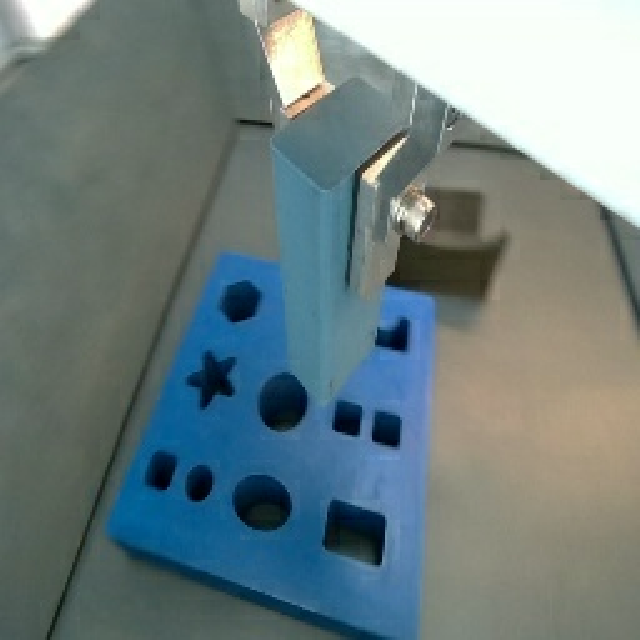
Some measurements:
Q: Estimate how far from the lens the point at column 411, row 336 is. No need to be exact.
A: 36 cm
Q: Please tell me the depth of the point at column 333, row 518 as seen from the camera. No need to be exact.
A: 32 cm
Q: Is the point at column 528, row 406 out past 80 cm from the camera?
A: no
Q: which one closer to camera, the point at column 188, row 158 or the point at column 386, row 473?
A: the point at column 386, row 473
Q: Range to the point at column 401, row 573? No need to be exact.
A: 27 cm
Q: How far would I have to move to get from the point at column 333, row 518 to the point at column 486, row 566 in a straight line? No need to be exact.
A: 13 cm
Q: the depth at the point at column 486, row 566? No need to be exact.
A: 32 cm
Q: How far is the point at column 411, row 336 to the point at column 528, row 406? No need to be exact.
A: 13 cm
